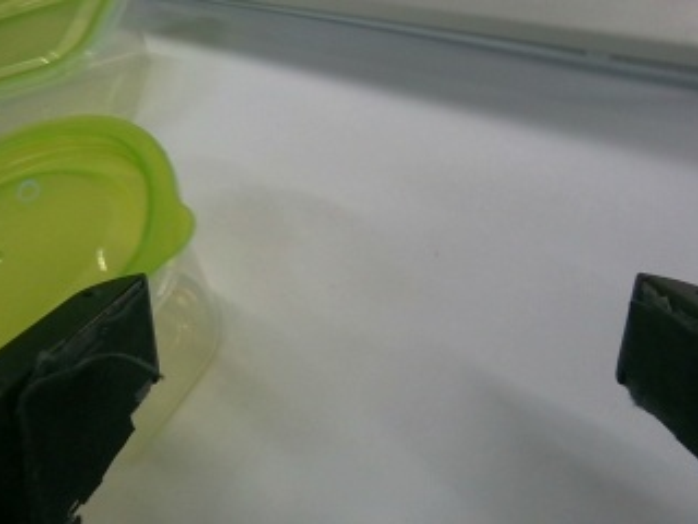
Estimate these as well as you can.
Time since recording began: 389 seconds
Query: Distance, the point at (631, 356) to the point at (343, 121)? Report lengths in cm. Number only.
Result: 16.1
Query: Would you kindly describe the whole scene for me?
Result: Two clear plastic containers with translucent green lids are at the left, partly cut off by the edge of the photo. Most of the rest is an empty, pale surface. Dark, worn gripper fingers show at the lower left and the right edge.
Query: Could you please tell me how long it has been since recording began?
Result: 389 seconds
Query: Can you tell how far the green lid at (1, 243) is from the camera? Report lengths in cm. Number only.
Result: 14.5
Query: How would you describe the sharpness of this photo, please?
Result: Somewhat soft and grainy.
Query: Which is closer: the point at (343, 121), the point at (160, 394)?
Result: point at (160, 394)
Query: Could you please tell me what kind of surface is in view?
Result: It is a plain, smooth, whitish surface with some soft shadows on it.
